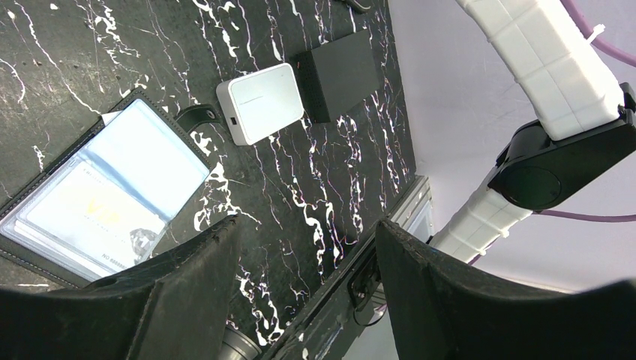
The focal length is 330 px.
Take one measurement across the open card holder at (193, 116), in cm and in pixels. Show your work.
True span ≈ 20.1 cm
Opposite edges: (33, 270), (211, 108)
Span in pixels = √((211 - 33)² + (270 - 108)²) = 241 px
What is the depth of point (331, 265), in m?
0.523
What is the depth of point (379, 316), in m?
0.658
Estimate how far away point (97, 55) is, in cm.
25.7
